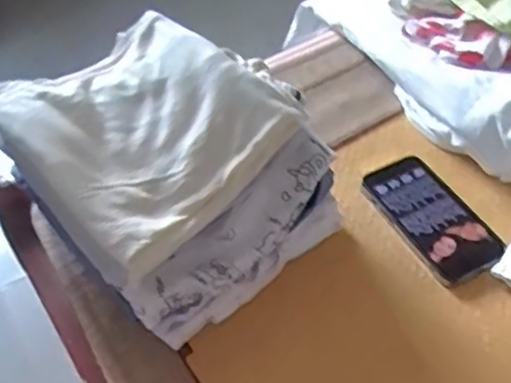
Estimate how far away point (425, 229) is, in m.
0.66
